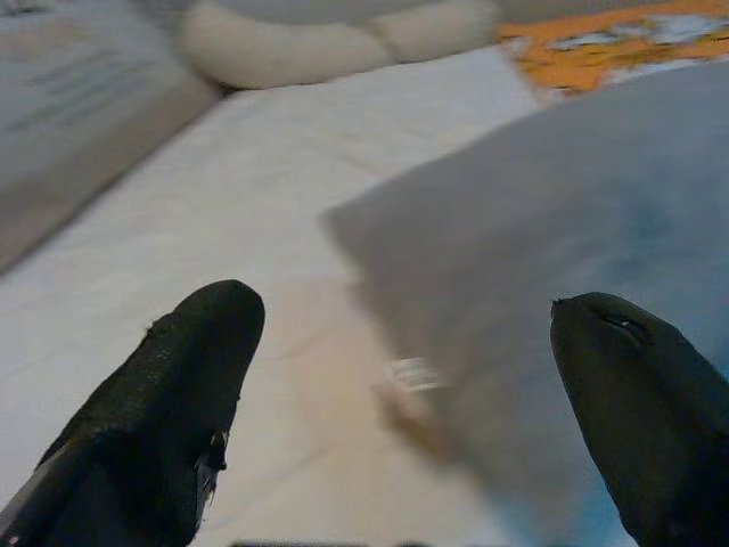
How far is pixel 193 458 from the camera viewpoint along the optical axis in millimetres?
69

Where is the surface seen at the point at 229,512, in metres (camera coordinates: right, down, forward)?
(-0.085, 0.147, 0.283)

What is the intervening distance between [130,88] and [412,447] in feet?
2.783

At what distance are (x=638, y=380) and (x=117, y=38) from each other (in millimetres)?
1027

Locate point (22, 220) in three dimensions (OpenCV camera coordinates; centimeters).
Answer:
(-45.4, -7.1, 60.4)

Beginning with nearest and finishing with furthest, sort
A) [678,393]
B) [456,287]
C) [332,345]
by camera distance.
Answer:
[678,393] < [456,287] < [332,345]

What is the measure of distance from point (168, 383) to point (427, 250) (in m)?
0.201

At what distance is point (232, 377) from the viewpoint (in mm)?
85

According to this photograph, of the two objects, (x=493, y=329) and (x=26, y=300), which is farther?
(x=26, y=300)

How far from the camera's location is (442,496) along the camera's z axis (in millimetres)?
268

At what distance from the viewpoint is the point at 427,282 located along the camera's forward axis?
24.6 centimetres

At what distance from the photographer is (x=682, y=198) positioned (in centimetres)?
21.1

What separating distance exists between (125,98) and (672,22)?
99.7 cm

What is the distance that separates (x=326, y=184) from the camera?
61.8 cm

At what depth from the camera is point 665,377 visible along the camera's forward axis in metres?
0.067

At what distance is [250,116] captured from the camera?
92.4cm

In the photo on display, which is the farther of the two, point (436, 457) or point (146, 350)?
point (436, 457)

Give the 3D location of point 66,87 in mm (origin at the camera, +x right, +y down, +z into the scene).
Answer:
(-467, -290, 713)

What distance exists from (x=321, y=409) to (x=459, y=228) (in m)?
0.168

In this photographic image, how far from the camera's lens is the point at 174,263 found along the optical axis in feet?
1.716

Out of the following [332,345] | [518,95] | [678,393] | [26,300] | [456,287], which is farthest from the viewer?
[518,95]

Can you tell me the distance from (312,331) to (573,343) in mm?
313

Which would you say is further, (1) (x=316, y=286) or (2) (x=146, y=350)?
(1) (x=316, y=286)
